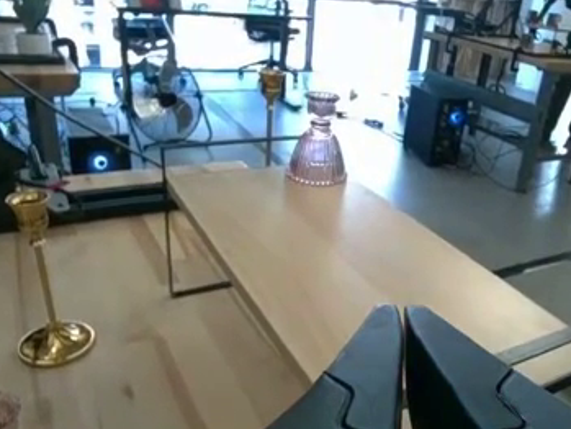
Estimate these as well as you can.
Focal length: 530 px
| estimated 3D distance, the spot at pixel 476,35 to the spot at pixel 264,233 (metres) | 3.53 |
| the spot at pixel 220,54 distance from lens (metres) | 4.66 |
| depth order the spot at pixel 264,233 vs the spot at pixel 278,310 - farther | spot at pixel 264,233 |
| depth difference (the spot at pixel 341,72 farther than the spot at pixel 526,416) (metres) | 4.79 |
